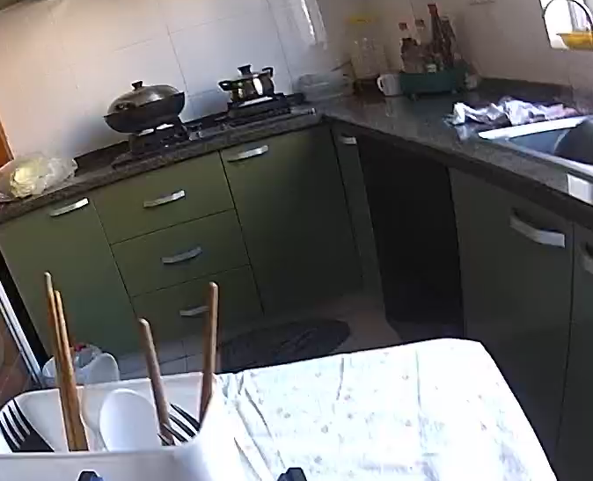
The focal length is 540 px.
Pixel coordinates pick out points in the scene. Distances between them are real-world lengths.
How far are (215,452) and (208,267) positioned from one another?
5.763 feet

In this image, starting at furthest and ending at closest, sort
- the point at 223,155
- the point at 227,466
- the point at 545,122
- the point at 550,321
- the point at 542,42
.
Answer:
1. the point at 223,155
2. the point at 542,42
3. the point at 545,122
4. the point at 550,321
5. the point at 227,466

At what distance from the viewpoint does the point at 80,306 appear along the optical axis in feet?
6.296

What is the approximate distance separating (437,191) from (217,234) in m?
0.993

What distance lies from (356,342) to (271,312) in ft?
1.211

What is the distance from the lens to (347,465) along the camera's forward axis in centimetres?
41.1

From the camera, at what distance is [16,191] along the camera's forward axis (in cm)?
179.2

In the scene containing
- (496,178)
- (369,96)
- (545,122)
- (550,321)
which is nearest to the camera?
(550,321)

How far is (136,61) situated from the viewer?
222.3 centimetres

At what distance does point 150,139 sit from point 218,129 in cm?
28.2

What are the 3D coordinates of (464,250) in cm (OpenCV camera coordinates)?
(35.3, 0.8, 110.1)

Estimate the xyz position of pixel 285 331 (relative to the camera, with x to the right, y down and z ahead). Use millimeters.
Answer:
(-42, 354, 2096)

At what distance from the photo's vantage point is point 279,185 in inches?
76.62

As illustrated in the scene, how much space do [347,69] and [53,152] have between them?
4.483 feet

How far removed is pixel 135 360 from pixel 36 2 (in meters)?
1.639

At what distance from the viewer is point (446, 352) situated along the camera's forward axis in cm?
54.2

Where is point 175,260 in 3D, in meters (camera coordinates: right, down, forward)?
(-0.439, 0.071, 1.950)

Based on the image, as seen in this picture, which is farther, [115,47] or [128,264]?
[115,47]

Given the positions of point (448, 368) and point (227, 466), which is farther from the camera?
point (448, 368)

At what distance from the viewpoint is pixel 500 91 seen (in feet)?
5.256

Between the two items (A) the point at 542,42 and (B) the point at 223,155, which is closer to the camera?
(A) the point at 542,42

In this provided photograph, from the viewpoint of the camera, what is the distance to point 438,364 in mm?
523

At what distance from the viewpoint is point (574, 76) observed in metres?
1.336
